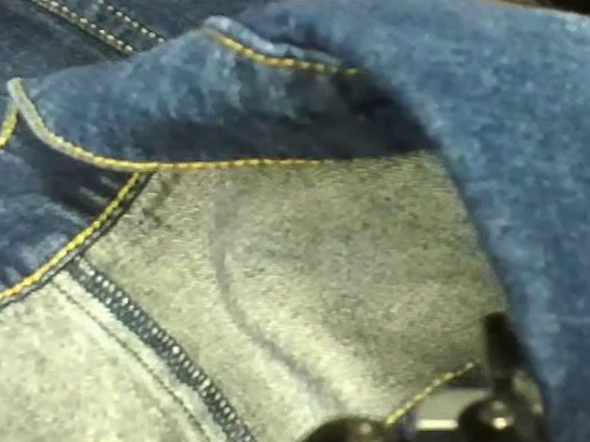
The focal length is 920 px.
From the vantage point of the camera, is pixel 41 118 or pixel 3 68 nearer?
pixel 41 118

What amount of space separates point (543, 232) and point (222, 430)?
12.5cm

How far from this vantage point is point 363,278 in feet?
0.754

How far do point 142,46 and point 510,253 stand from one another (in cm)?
17.6

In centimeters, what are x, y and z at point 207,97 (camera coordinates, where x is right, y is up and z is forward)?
(-1.6, 2.3, 17.3)

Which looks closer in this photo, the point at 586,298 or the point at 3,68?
the point at 586,298

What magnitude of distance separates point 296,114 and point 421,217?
6.8 cm

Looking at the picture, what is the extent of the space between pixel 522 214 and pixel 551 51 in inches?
1.61

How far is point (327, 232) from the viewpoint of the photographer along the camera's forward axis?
0.769 ft

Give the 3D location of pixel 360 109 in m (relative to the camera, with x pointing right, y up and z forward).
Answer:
(0.011, 0.019, 0.160)

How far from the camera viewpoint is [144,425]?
226mm

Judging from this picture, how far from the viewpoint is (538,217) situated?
132 millimetres

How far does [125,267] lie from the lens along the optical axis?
249mm

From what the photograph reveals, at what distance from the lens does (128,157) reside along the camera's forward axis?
0.203m

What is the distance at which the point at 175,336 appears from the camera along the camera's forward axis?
0.243 meters

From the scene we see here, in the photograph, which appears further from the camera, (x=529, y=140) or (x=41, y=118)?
(x=41, y=118)

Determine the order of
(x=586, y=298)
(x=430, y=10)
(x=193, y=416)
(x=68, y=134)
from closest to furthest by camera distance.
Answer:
(x=586, y=298) < (x=430, y=10) < (x=68, y=134) < (x=193, y=416)

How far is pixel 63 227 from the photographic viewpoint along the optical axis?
0.249 metres

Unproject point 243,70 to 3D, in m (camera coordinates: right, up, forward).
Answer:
(-0.008, 0.026, 0.162)

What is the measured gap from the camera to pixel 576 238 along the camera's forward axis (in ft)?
0.438

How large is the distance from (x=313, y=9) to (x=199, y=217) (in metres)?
0.108

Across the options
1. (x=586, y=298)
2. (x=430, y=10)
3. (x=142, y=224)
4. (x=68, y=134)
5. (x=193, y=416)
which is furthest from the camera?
(x=142, y=224)
